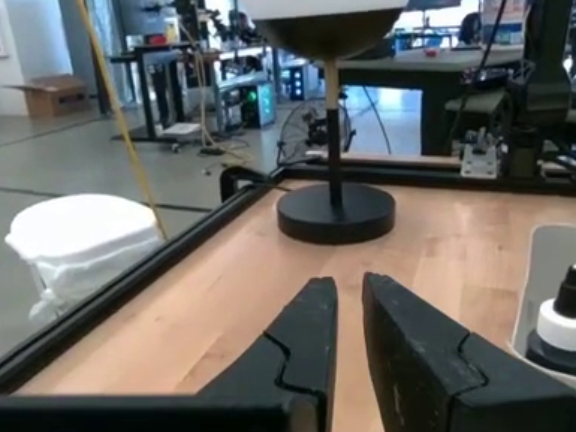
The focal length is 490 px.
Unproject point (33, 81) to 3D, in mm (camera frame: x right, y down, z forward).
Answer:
(-3002, -1594, 5721)

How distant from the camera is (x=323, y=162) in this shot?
83.7cm

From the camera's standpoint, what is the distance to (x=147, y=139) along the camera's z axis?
4580 millimetres

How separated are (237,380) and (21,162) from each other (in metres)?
4.872

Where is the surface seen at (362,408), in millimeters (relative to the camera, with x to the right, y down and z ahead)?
(51, 132, 333)

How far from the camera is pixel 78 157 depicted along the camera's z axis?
430.9cm

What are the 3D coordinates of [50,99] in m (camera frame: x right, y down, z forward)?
(-2.757, -1.358, 5.628)

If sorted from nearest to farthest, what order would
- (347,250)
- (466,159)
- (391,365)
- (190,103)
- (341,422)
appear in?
(391,365), (341,422), (347,250), (466,159), (190,103)

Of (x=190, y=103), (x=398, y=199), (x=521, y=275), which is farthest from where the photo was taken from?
(x=190, y=103)

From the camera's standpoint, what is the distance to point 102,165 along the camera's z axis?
406.0 centimetres

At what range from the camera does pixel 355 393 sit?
0.347 meters

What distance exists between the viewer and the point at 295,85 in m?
4.927

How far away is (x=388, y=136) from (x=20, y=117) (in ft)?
15.704

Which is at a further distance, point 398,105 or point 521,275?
point 398,105

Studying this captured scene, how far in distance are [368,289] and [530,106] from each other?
0.637 m

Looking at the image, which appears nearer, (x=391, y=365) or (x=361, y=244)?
(x=391, y=365)

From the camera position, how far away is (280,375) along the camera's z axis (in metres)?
0.063

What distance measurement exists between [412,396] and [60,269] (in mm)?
1243

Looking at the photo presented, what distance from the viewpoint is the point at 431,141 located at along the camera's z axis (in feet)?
3.730

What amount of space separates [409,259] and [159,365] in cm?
28.3

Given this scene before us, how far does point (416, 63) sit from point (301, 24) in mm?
746

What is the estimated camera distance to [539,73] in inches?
24.27

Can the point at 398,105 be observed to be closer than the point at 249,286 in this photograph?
No
